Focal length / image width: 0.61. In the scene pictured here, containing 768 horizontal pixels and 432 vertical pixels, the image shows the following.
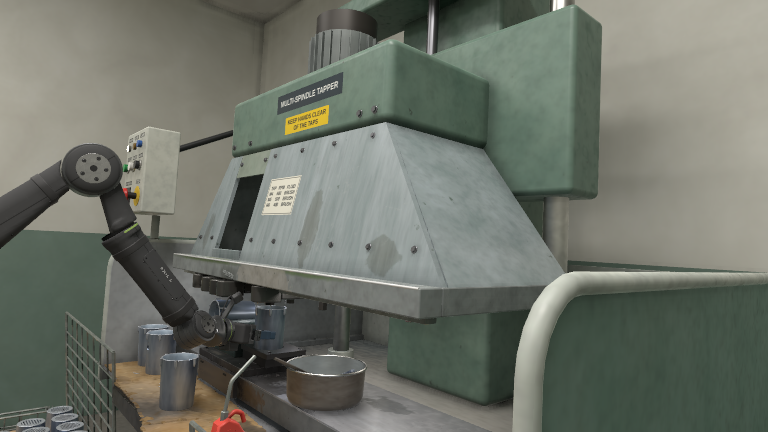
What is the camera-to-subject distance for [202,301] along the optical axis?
5.658ft

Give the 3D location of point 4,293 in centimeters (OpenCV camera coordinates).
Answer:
(-218.8, 44.7, 276.4)

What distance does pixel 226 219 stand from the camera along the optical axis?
143.5 centimetres

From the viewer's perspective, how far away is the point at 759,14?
140.8cm

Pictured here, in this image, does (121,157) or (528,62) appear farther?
(121,157)

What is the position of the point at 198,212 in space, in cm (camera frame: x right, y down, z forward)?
(-135.7, -2.6, 350.7)

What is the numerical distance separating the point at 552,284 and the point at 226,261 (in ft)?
3.001

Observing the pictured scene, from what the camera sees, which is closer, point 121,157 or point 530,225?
point 530,225

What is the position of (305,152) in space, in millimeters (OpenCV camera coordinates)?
(-194, -157, 1185)

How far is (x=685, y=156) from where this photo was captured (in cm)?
152.4

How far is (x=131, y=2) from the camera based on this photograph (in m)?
3.226

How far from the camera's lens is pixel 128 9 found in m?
3.214

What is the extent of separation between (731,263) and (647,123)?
514mm

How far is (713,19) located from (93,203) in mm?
3329

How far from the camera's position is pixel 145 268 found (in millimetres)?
996

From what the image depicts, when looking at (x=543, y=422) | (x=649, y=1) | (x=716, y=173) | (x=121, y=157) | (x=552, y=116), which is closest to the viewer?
(x=543, y=422)

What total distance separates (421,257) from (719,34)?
1.353 m

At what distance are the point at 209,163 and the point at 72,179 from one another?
275.7 cm

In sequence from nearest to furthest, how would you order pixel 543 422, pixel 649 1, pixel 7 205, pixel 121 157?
pixel 543 422
pixel 7 205
pixel 649 1
pixel 121 157

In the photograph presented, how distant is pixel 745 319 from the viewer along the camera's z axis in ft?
3.227

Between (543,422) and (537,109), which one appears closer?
(543,422)

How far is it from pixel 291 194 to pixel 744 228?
1.296 m

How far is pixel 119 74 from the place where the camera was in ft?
10.411
